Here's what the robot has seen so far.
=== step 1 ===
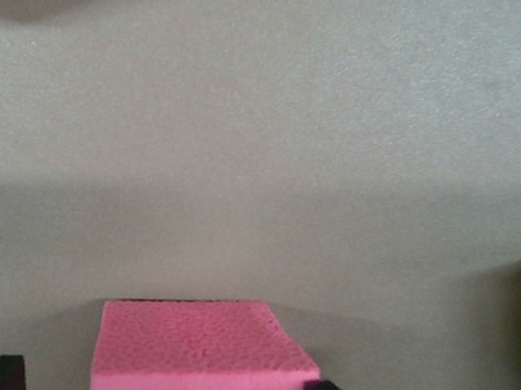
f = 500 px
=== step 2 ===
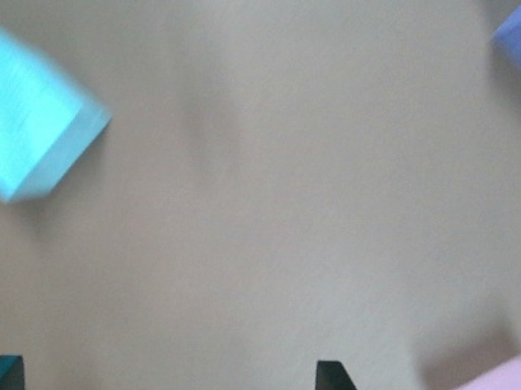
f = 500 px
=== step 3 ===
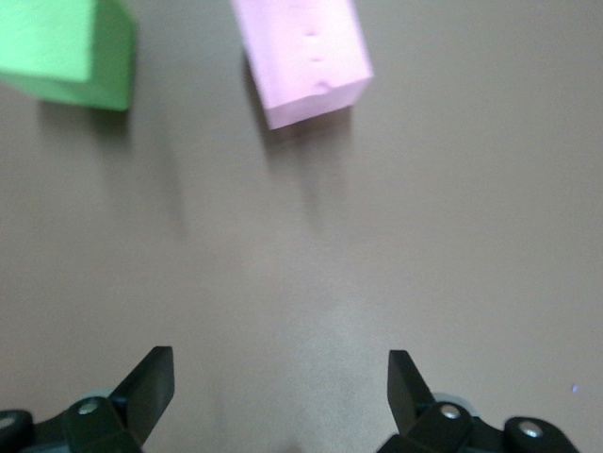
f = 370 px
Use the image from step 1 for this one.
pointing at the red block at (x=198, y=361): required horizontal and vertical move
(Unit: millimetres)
9 millimeters right and 22 millimeters up in the end effector's frame.
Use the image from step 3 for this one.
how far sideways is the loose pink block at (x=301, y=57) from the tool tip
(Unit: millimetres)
Looks like 9 millimeters right.
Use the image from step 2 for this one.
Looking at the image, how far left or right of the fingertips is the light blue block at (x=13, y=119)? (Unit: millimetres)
Roughly 83 millimeters left for the light blue block at (x=13, y=119).
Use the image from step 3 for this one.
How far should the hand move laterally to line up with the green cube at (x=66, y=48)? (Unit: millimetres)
Maybe 112 millimeters left.
